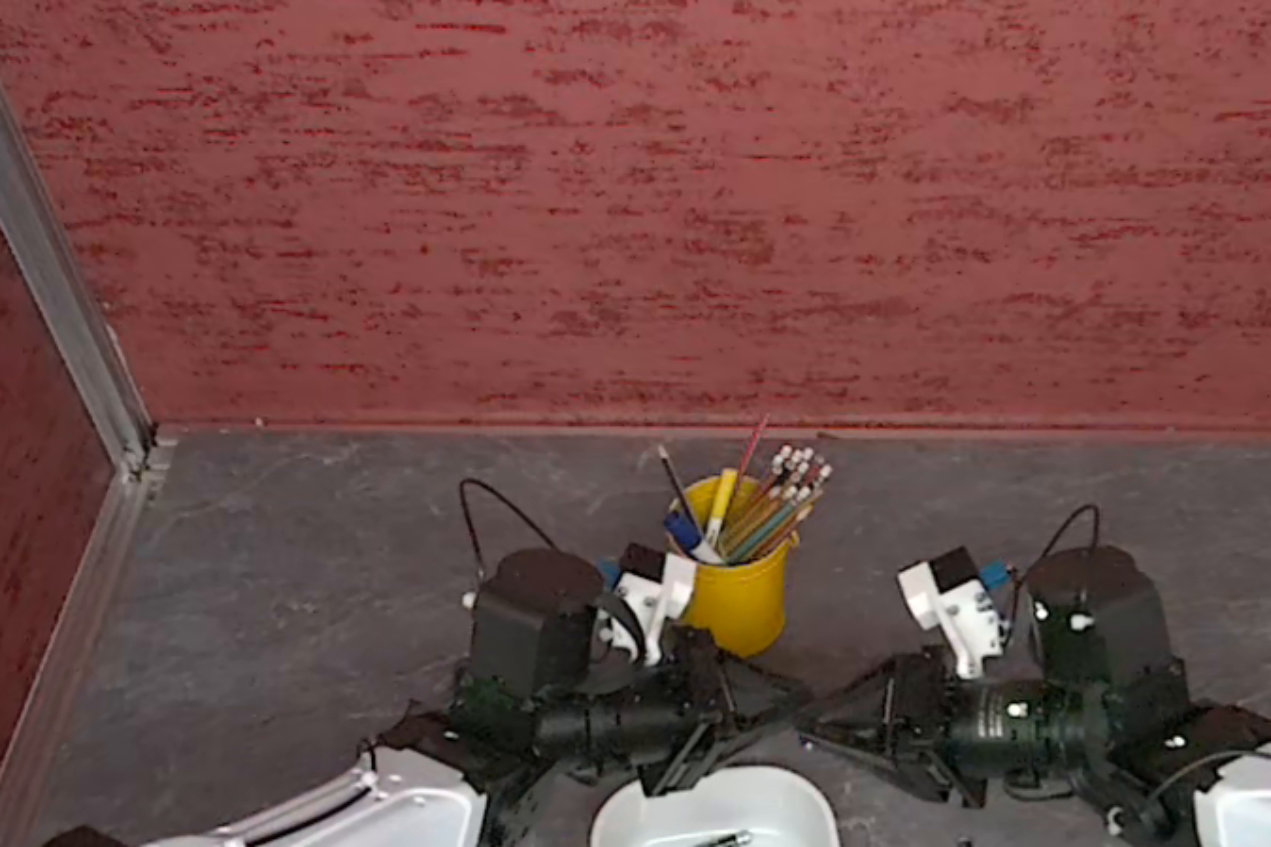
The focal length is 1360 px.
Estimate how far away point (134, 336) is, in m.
1.19
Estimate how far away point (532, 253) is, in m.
1.12
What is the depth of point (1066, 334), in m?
1.19
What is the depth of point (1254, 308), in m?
1.17
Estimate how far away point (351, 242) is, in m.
1.11
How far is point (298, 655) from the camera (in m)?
1.08
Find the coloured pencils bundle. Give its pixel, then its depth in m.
(757, 504), 0.989 m
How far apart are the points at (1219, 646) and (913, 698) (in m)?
0.43
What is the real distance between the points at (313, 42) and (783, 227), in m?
0.38
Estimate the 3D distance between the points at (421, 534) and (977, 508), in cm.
48.1
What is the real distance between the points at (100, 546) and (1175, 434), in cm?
98.2
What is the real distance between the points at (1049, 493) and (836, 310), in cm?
24.7
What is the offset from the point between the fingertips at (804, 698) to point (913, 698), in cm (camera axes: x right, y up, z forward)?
5.9, 0.6, -6.6
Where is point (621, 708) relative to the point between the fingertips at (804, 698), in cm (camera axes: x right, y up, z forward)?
-10.7, 0.3, -8.4
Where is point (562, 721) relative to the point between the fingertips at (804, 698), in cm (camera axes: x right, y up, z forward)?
-13.9, -0.3, -9.7
